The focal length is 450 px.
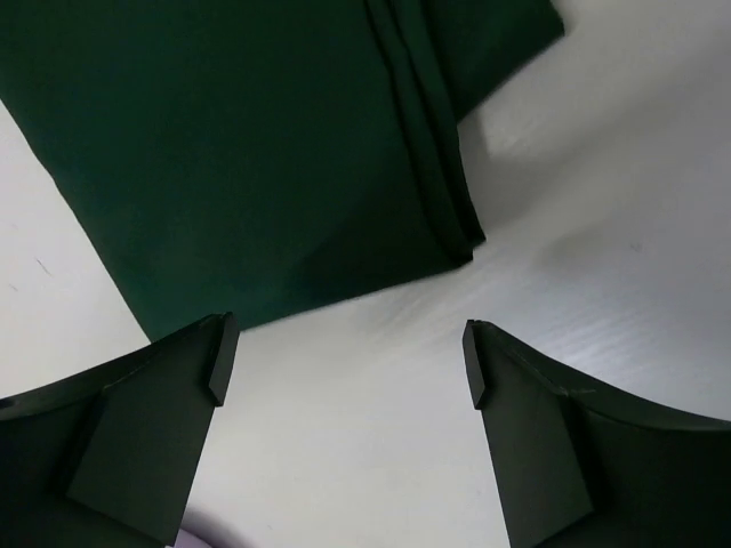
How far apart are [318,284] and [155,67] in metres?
0.133

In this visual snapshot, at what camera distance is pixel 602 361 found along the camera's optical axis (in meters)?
0.185

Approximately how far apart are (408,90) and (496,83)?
3.3 centimetres

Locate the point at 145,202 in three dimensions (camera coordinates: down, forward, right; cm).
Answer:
(-4.0, 23.4, -11.5)

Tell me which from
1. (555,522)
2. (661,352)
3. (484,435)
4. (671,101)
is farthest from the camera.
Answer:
(484,435)

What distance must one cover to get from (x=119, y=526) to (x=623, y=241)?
0.178 m

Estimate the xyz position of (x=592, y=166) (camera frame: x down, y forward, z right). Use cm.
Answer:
(-4.1, 16.4, 8.4)

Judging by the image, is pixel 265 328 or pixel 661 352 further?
pixel 265 328

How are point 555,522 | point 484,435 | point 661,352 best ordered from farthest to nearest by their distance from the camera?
point 484,435 > point 661,352 > point 555,522

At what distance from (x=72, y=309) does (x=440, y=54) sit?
0.975 ft

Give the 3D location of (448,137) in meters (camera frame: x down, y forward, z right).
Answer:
(-0.049, 0.156, 0.029)

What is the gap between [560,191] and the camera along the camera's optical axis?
0.171m

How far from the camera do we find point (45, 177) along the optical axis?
0.280m

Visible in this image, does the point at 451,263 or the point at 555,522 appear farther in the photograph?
the point at 451,263

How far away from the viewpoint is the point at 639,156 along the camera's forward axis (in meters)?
0.158

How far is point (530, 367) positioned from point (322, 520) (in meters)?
0.234

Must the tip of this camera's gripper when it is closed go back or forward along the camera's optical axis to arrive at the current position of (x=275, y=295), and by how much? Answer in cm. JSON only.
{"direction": "forward", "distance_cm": 5.1}

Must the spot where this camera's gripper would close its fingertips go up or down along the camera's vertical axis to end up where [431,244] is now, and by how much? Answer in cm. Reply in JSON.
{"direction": "up", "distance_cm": 2.8}

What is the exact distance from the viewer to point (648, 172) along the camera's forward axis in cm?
15.8

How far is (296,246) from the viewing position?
189 mm

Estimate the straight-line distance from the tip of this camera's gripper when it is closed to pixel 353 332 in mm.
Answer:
79

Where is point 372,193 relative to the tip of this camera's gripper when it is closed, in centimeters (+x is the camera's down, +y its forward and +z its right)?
(-4.8, 1.6, 0.9)

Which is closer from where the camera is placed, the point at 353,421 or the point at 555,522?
the point at 555,522

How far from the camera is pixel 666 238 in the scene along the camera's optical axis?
16.2 centimetres

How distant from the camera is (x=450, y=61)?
15.9cm

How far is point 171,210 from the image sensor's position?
0.226 m

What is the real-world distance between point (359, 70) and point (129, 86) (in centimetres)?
13.0
